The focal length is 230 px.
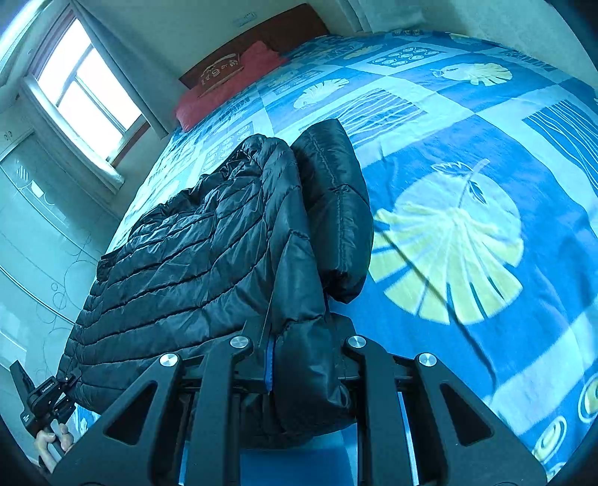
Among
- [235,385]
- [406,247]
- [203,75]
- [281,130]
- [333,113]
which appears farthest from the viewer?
[203,75]

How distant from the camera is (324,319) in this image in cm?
8.6

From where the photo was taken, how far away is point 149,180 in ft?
2.932

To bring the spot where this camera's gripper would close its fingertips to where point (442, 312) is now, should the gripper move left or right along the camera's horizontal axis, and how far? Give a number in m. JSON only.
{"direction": "right", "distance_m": 0.078}

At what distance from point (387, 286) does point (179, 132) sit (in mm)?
1716

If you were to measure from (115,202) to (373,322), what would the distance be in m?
2.678

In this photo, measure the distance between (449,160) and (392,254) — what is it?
104mm

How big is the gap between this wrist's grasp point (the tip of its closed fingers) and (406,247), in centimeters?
7.7

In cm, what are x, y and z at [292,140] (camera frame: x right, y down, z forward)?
(-1.1, -14.8, 31.6)

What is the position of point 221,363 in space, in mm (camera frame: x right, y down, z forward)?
(-25, 39, 62)

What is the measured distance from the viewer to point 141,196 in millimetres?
787

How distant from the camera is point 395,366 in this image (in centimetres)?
6.6

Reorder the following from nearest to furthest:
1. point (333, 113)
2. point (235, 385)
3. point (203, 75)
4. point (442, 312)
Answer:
1. point (235, 385)
2. point (442, 312)
3. point (333, 113)
4. point (203, 75)

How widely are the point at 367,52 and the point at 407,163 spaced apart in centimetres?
56.1

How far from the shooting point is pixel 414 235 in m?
0.142

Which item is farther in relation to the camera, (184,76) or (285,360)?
(184,76)

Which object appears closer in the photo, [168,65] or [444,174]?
[444,174]

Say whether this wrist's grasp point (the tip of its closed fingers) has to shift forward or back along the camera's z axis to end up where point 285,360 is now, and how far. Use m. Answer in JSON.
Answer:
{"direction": "back", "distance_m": 0.053}

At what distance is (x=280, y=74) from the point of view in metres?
0.803

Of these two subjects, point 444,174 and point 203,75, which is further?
point 203,75

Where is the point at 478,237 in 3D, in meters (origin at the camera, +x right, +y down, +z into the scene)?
(0.115, -0.003, 0.114)

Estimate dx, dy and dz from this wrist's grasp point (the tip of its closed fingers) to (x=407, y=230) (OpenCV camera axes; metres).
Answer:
(0.073, -0.044, 0.017)

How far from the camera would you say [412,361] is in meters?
0.066

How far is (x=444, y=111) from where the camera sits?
19.2 cm

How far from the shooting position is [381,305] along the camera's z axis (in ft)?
0.419

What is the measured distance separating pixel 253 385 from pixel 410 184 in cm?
17.5

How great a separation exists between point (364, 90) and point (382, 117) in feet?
0.399
